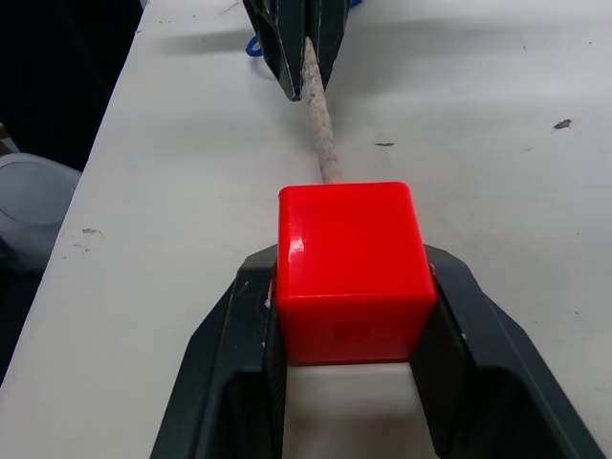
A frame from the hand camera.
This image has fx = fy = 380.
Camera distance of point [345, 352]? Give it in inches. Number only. 3.1
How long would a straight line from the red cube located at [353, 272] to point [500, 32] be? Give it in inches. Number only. 5.5
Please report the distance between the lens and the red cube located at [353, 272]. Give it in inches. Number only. 2.7
